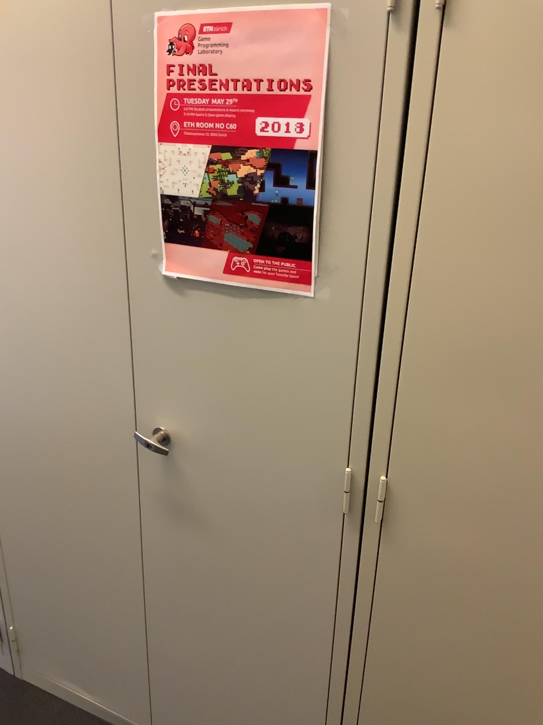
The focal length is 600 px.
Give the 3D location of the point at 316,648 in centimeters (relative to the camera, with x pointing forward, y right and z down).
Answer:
(124, 10, 60)

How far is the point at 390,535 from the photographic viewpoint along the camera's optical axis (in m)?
1.08

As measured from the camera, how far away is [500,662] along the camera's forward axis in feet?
3.47

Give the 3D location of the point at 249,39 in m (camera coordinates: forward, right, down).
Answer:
(0.91, -0.03, -0.47)

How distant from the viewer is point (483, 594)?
1032mm

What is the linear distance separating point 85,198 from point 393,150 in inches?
23.5

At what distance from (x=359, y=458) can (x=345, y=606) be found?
327mm

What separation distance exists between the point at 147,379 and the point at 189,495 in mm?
263

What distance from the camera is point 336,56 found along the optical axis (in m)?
0.87

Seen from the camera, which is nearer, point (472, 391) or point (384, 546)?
point (472, 391)

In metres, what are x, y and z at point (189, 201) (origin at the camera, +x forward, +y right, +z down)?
(1.03, -0.14, -0.26)

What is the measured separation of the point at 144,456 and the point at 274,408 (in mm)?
354

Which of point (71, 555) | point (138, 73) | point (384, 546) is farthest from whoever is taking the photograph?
point (71, 555)

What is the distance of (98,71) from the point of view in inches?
41.1

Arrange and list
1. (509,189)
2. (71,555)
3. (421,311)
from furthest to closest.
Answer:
(71,555) → (421,311) → (509,189)

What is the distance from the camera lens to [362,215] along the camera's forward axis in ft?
3.02

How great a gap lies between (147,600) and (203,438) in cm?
50

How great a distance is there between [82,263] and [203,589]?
0.75 meters

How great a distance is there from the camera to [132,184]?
1.09 metres

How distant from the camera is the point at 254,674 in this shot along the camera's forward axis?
1.35 m

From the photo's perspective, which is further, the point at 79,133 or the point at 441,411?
the point at 79,133

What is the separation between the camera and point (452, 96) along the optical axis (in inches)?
32.0
